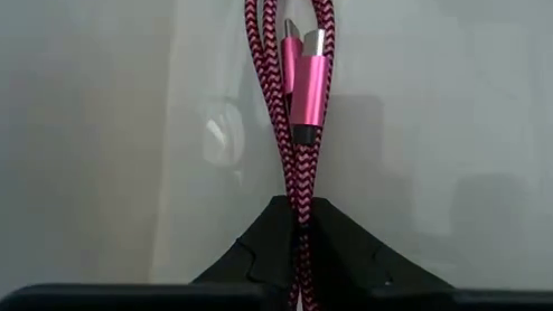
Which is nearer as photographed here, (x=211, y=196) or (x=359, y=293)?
(x=359, y=293)

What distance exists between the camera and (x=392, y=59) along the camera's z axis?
0.110 meters

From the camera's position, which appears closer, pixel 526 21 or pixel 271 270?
pixel 271 270

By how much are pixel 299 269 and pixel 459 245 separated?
0.166ft

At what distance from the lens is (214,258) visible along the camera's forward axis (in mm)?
116

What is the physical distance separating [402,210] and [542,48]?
6.2cm

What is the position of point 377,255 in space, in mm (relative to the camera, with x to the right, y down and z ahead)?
(19, 19, 70)

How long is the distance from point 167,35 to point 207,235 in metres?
0.066

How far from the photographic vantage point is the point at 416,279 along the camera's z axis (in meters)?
0.062

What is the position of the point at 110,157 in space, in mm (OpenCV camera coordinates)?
(-50, 0, 107)

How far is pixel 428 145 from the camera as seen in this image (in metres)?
0.110

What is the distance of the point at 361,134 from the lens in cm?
11.2

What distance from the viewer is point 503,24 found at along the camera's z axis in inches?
4.20

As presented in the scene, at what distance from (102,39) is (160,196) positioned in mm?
51

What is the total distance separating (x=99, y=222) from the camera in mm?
106

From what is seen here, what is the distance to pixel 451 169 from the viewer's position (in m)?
0.109

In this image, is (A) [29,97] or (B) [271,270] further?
(A) [29,97]
